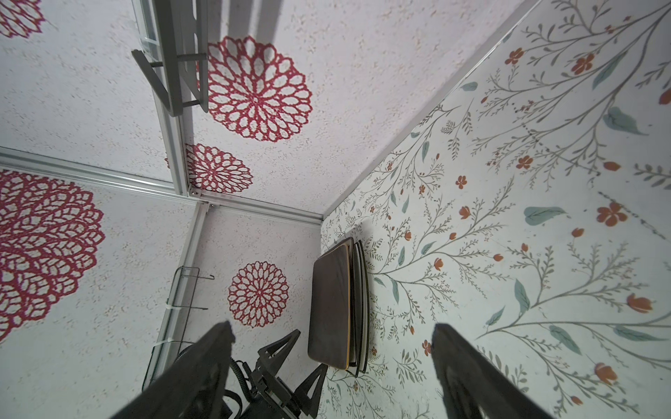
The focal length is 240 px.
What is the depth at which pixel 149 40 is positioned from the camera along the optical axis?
1.033 feet

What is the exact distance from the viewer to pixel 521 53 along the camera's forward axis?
0.271 metres

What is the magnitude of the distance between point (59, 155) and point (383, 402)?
34.09 inches

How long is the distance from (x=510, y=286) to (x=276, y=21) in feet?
1.385

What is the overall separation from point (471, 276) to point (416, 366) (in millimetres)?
147

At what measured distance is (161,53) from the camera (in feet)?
0.764

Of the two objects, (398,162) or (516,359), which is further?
(398,162)

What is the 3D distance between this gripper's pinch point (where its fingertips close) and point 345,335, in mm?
352

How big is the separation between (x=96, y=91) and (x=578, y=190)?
69.3 centimetres

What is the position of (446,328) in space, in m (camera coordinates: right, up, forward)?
(0.042, -0.043, 0.087)

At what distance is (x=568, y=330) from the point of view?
0.193 metres

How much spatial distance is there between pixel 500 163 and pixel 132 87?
0.582 metres

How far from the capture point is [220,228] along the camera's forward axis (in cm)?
70.7

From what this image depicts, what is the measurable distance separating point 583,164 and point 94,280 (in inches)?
33.91

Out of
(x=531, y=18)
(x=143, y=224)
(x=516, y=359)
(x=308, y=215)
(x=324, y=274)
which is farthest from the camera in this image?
(x=308, y=215)

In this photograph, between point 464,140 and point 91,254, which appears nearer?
point 464,140

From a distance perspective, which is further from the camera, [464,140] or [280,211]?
[280,211]

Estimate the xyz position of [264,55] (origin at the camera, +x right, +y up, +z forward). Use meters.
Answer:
(-0.109, 0.220, 0.371)

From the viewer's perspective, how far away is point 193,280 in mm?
600

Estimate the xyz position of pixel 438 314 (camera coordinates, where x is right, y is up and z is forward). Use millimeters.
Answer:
(138, -136, 307)

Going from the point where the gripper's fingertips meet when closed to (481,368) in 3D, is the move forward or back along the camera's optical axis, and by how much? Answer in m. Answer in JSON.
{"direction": "back", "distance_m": 0.025}

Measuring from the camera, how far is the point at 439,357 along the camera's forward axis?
89 mm

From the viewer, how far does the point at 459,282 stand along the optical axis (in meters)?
0.290

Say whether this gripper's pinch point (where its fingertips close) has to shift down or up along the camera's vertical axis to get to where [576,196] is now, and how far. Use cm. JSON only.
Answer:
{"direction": "up", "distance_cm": 5.7}

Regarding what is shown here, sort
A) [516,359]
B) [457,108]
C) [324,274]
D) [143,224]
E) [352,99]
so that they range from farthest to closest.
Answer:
[143,224], [324,274], [352,99], [457,108], [516,359]

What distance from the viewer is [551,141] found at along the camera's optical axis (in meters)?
0.228

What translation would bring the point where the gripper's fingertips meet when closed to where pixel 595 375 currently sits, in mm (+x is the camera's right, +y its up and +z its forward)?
(197, -69, 81)
